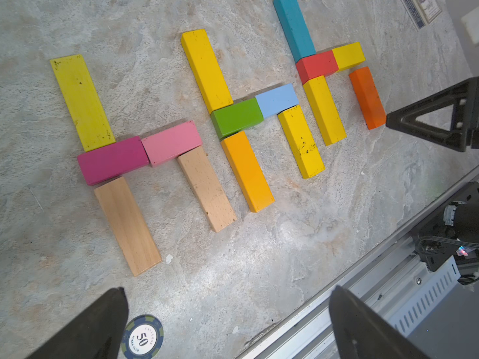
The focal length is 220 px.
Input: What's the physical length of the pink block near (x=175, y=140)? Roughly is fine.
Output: 6 cm
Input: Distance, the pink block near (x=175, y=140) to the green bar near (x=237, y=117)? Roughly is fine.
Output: 8 cm
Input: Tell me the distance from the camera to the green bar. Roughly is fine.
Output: 27 cm
